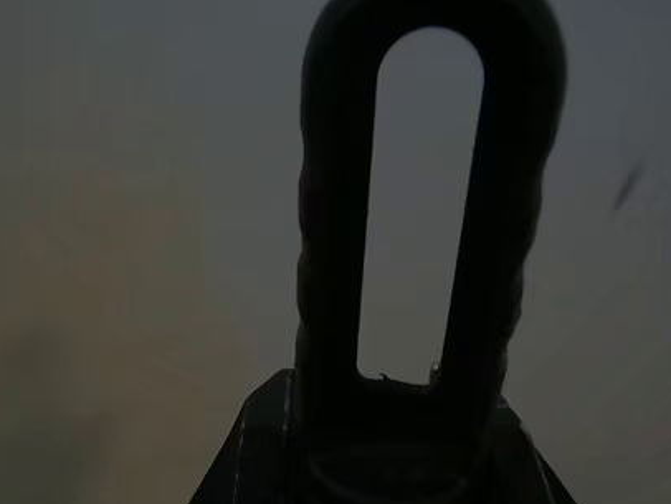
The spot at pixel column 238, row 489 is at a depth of 0.069 metres.
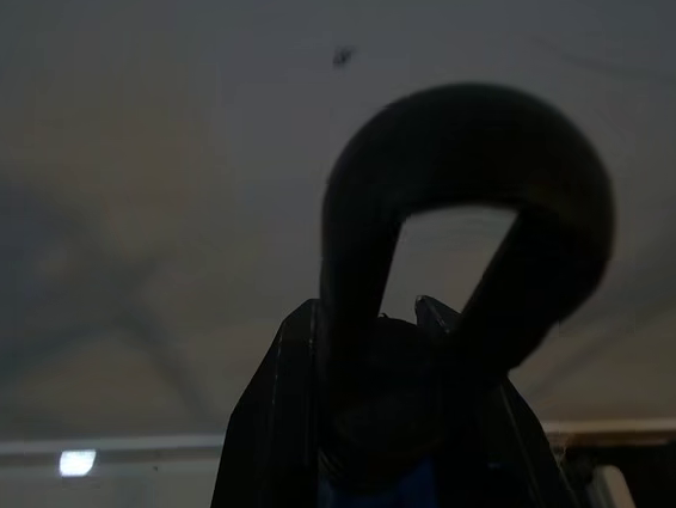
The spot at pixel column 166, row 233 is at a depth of 0.284 metres.
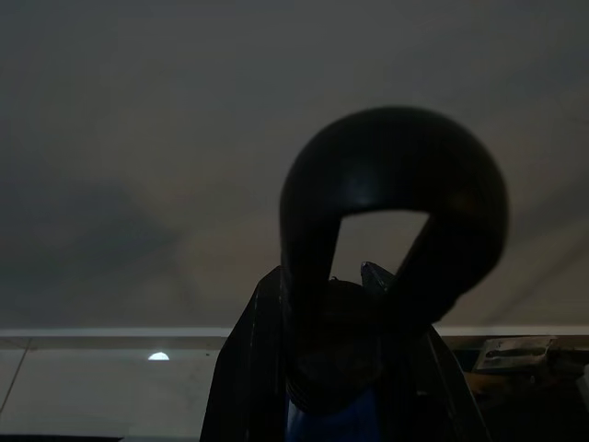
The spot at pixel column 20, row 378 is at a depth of 0.673 metres.
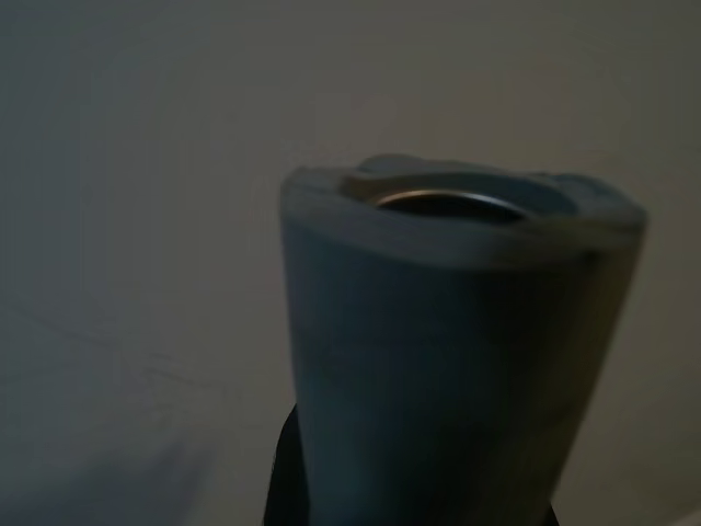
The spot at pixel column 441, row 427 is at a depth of 0.102 metres.
